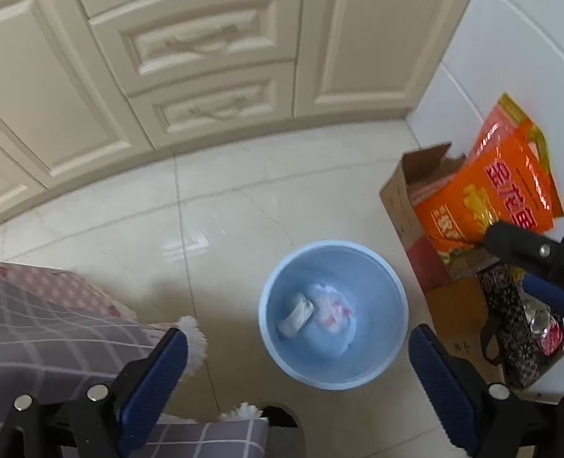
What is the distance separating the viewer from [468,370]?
0.235ft

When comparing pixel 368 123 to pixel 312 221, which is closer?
pixel 312 221

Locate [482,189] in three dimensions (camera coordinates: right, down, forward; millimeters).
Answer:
(435, -95, 541)

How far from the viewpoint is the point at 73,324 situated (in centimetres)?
20.1

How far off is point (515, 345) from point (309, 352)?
45.3 centimetres

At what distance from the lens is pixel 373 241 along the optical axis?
797mm

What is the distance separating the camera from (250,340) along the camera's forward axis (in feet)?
2.285

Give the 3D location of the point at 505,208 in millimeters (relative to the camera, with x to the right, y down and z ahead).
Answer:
(479, -53, 510)

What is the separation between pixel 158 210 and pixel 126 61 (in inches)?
17.37

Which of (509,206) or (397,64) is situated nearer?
(509,206)

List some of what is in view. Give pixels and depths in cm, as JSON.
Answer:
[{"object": "bin", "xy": [347, 341], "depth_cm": 65.0}, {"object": "thin bag", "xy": [333, 308], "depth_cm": 67.4}, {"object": "crushed cup", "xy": [297, 316], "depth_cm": 65.6}]

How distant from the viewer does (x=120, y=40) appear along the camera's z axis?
43.9 cm

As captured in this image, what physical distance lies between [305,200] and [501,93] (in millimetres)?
602

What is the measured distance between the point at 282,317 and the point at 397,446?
1.596 ft

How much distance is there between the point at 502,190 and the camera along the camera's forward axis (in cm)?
50.8

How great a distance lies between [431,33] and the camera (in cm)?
56.8

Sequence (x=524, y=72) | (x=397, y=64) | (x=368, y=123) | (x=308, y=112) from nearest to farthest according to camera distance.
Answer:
(x=524, y=72)
(x=397, y=64)
(x=308, y=112)
(x=368, y=123)

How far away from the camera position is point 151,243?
78.0cm
